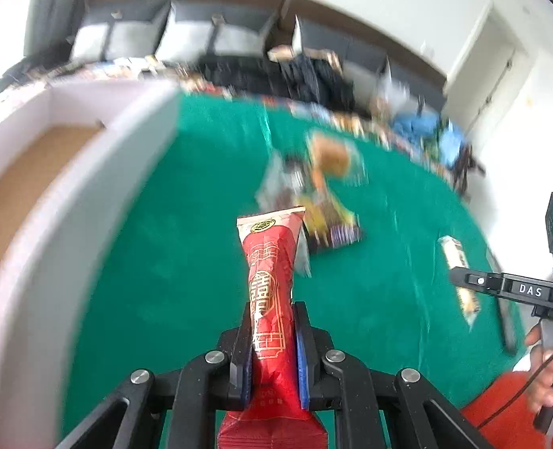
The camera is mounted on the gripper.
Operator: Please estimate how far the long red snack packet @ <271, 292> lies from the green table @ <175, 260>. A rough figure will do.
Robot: About 7 in.
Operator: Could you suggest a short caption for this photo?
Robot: A black gripper holds a shiny packet above a green surface.
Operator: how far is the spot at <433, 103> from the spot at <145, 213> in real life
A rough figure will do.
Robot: About 71 in.
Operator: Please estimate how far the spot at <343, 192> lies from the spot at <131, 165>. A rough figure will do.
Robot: About 13 in.
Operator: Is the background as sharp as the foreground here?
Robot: No, the background is blurrier.
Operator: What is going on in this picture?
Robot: A black gripper in the foreground holds a red packet over a green surface with more packets on it, while another gripper at the right holds a small packet, with a white box at the left and cushions in the background.
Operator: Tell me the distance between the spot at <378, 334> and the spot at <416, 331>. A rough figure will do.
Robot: About 3 in.
